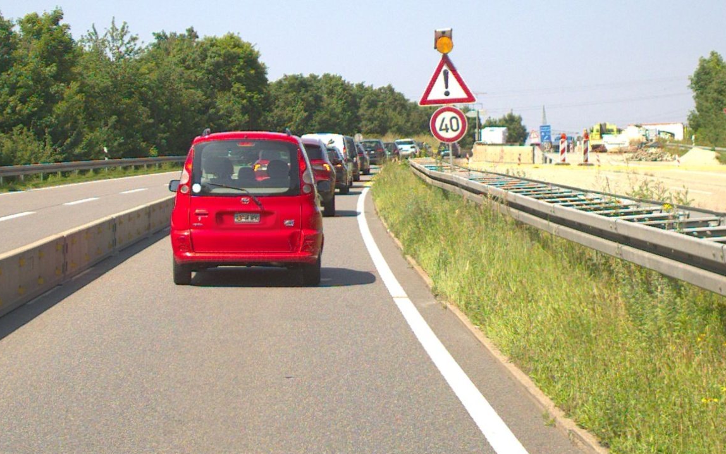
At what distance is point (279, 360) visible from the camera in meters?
15.4

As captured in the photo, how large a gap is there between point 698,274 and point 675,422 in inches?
131

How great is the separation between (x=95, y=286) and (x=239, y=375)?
8893mm

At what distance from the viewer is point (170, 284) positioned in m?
23.4

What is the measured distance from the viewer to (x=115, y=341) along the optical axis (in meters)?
16.7

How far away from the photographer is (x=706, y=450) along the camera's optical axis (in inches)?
366

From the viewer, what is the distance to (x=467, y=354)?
15.9 metres

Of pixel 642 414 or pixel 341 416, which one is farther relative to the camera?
pixel 341 416

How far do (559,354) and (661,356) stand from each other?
126cm

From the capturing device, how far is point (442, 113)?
143ft

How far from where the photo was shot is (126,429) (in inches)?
460

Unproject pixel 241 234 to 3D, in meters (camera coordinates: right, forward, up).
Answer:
(-1.27, 22.69, -0.08)

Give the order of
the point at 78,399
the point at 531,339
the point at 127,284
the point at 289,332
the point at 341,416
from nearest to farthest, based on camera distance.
the point at 341,416, the point at 78,399, the point at 531,339, the point at 289,332, the point at 127,284

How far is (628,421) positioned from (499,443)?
0.95m

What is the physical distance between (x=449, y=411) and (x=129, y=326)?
6170 mm

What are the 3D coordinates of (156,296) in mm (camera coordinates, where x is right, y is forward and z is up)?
(-2042, 21379, -684)

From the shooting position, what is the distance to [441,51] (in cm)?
4349

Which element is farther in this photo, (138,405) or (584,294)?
(584,294)

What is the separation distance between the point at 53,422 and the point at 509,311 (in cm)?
582

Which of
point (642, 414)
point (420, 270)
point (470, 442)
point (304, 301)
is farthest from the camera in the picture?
point (420, 270)

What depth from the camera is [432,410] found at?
12.7m

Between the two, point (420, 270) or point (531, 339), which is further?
point (420, 270)

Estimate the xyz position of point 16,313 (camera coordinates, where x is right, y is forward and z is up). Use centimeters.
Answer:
(-296, 1841, -73)
